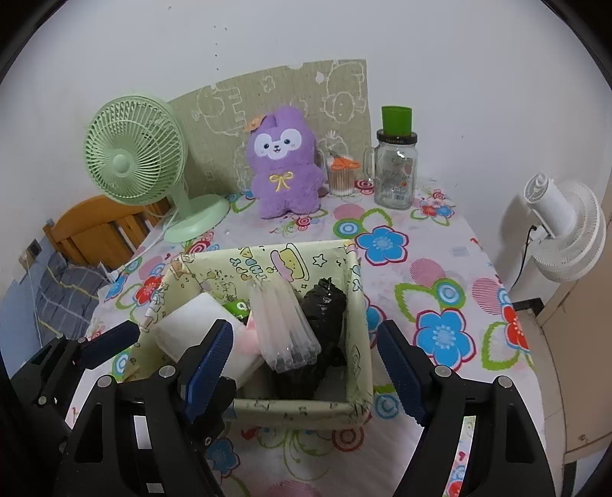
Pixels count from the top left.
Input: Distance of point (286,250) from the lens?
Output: 22.3 cm or so.
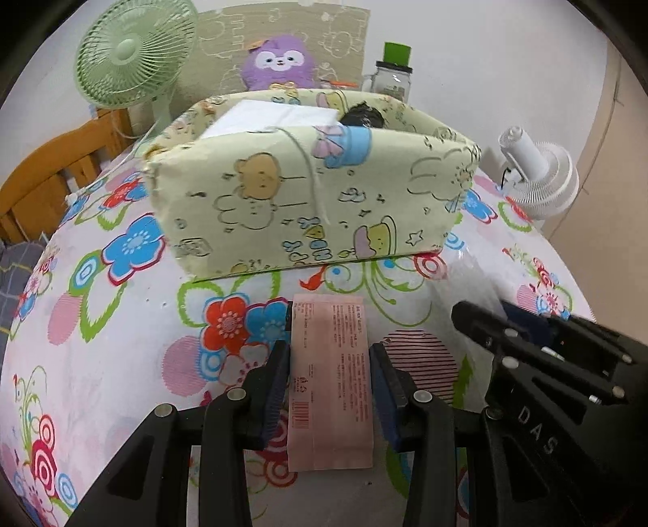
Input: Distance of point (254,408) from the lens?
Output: 7.2 cm or so.
